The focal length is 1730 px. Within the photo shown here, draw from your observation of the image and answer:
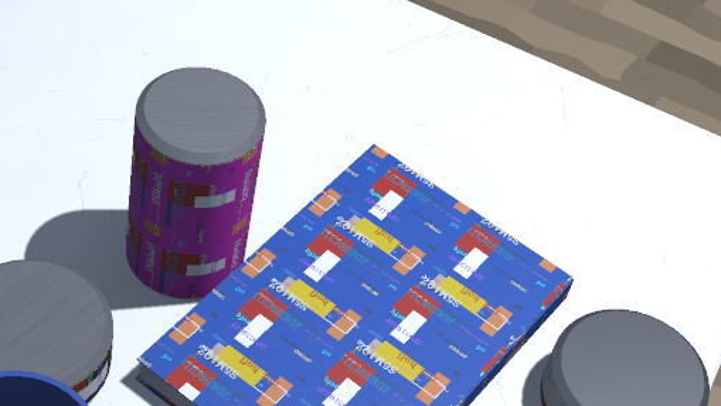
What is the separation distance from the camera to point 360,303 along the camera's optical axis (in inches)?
36.76

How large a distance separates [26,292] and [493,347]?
0.818 feet

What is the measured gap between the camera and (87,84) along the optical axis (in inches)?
40.53

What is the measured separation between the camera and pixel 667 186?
3.435ft

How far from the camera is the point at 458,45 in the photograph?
1.096m

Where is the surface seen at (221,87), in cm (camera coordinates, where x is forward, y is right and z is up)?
(87.8, -7.1, 5.9)

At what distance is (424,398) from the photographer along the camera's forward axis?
0.901 metres

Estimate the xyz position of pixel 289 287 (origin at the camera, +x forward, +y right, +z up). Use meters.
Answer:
(0.933, -0.038, -0.046)

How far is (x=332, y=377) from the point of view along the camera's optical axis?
901mm

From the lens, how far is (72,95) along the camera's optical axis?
1.022m

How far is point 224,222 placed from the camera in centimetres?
89.2

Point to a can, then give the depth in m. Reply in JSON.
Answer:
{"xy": [193, 180], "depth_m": 0.858}

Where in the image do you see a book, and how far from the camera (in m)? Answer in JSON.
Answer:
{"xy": [356, 331], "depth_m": 0.921}
